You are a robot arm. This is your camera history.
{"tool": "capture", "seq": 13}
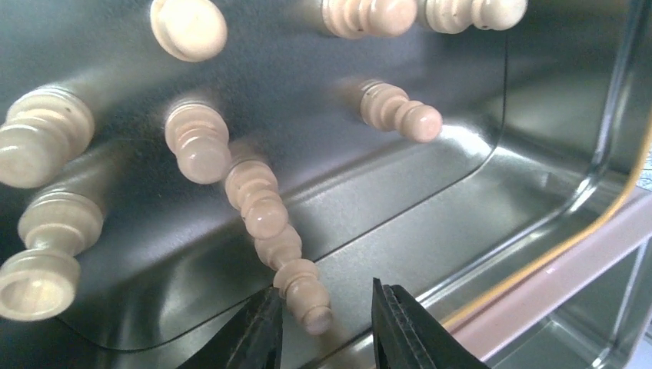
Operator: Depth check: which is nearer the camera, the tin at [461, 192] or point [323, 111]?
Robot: point [323, 111]
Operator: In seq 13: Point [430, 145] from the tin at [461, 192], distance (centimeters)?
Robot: 2.8 cm
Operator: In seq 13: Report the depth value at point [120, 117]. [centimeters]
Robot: 8.5 cm
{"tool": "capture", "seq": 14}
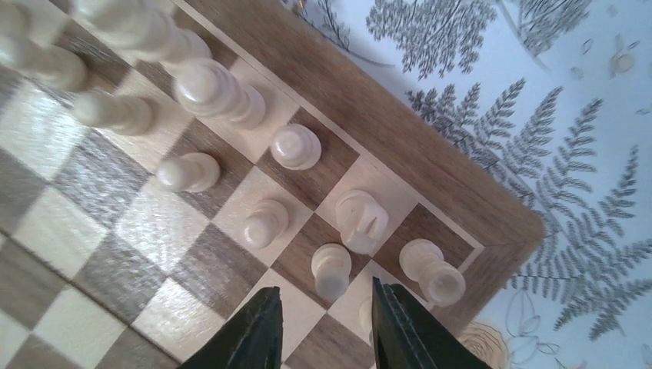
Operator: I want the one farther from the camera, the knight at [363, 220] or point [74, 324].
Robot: point [74, 324]
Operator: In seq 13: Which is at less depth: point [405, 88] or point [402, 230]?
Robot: point [405, 88]
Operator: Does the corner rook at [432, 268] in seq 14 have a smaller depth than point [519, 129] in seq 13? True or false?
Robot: true
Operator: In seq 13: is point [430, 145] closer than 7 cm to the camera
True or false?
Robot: false
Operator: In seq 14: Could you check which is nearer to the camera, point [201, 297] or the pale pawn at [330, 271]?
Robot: the pale pawn at [330, 271]
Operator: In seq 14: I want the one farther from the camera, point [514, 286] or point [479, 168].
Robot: point [514, 286]
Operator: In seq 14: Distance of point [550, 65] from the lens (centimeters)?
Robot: 15.2 cm
